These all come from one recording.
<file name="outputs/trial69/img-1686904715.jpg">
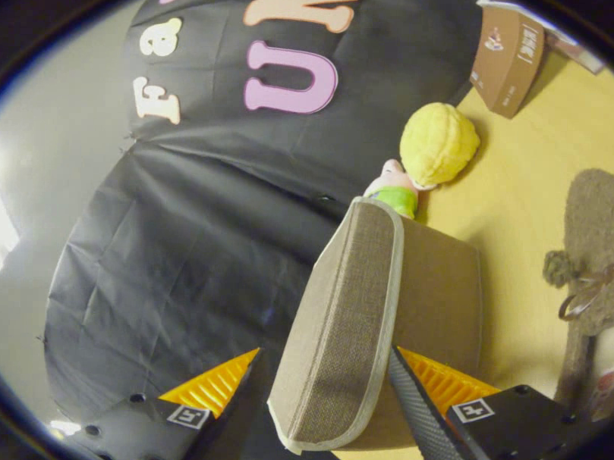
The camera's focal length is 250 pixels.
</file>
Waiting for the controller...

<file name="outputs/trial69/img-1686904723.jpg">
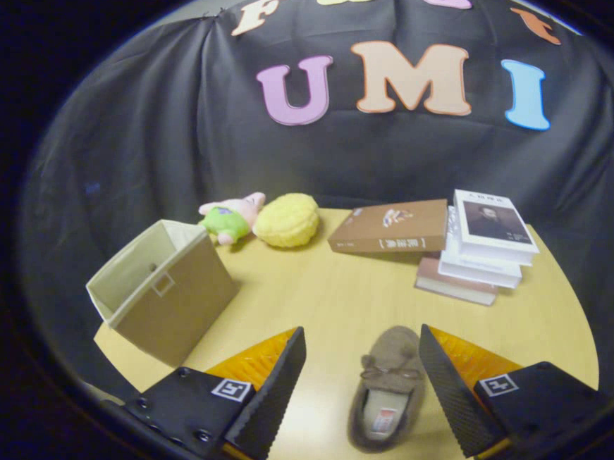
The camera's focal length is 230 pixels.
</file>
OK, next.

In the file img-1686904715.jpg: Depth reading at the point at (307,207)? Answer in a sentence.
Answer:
From the look of it, the point at (307,207) is 98.0 centimetres from the camera.
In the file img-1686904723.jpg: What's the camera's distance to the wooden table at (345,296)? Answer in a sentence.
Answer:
The camera depth at the wooden table at (345,296) is 41.1 centimetres.
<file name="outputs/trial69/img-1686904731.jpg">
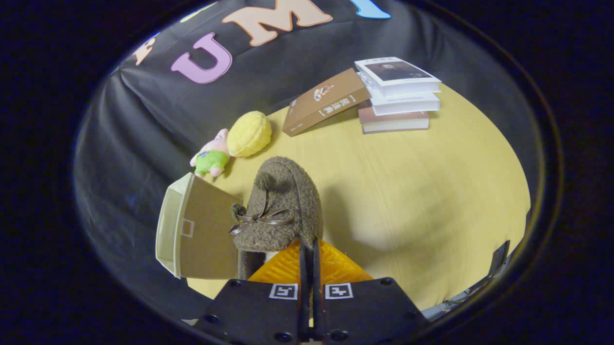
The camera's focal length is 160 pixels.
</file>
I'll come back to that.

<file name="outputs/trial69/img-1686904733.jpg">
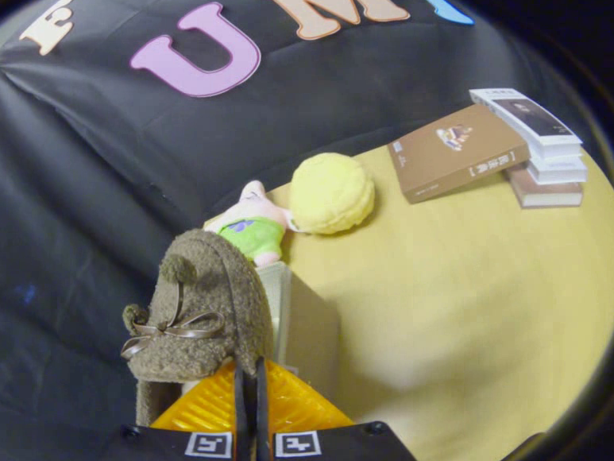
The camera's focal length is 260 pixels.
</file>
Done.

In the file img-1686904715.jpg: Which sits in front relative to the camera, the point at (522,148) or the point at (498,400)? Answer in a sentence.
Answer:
Of the point at (522,148) and the point at (498,400), the camera is closer to the point at (498,400).
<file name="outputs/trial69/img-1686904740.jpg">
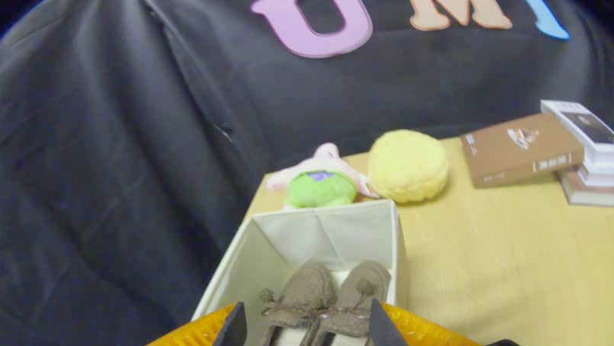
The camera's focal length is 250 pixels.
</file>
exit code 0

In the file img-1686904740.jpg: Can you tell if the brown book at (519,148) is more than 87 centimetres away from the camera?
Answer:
no
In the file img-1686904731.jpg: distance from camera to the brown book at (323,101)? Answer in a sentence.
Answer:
The distance between the camera and the brown book at (323,101) comes out to 36.5 centimetres.
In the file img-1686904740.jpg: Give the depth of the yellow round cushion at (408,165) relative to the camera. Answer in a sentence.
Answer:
The camera sees the yellow round cushion at (408,165) at a depth of 42.5 centimetres.
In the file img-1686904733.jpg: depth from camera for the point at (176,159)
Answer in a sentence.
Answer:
The point at (176,159) appears at a camera distance of 72.0 centimetres.
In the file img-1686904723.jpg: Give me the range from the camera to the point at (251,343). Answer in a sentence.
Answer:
From the look of it, the point at (251,343) is 36.4 centimetres from the camera.
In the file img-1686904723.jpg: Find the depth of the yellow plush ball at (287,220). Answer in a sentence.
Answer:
From the look of it, the yellow plush ball at (287,220) is 54.0 centimetres from the camera.
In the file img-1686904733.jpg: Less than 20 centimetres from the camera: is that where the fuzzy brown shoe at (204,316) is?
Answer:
yes
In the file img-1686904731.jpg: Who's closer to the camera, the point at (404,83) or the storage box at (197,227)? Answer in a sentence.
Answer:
Between the point at (404,83) and the storage box at (197,227), the lens is nearest to the point at (404,83).
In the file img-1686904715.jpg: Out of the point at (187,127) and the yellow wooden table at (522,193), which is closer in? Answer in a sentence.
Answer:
Comparing the point at (187,127) and the yellow wooden table at (522,193), the smaller distance from the camera belongs to the yellow wooden table at (522,193).
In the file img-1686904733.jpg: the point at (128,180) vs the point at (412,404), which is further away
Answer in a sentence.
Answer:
Looking at the point at (128,180) and the point at (412,404), the one further back is the point at (128,180).
